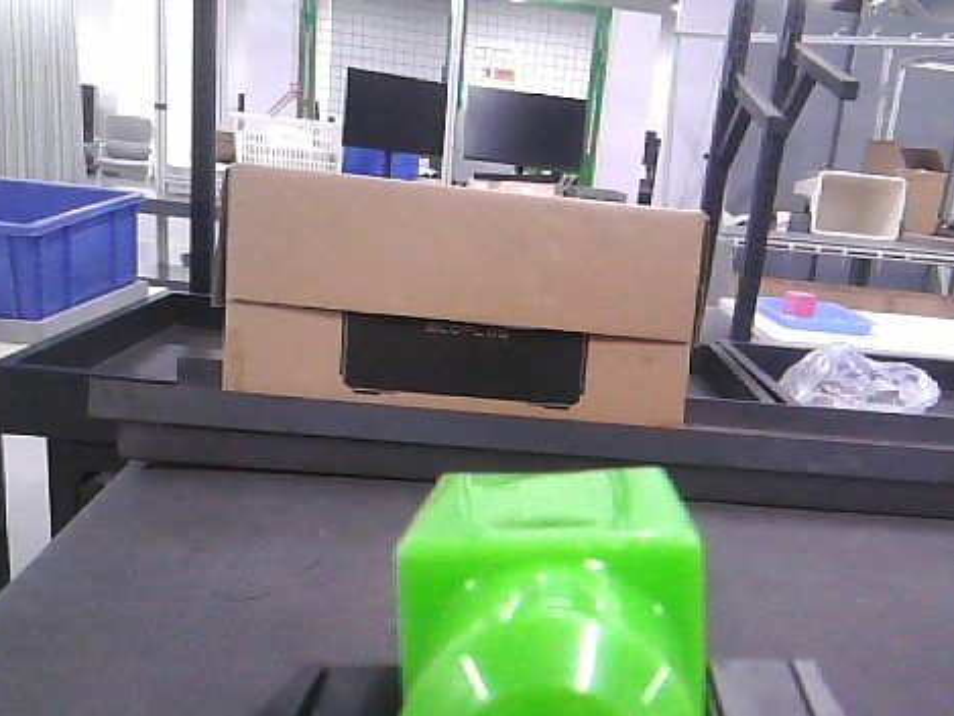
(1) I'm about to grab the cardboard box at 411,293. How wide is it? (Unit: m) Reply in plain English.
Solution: The cardboard box at 411,293 is approximately 0.207m in width.
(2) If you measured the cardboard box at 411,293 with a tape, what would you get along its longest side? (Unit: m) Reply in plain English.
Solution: Lengthwise, the cardboard box at 411,293 comes in at around 0.441m.
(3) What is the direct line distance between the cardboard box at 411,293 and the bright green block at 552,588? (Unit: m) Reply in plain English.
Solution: Measured in 3D, the distance from the cardboard box at 411,293 to the bright green block at 552,588 is 0.884m.
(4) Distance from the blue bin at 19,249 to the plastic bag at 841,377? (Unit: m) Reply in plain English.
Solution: The distance of the plastic bag at 841,377 from the blue bin at 19,249 is about 1.286m.
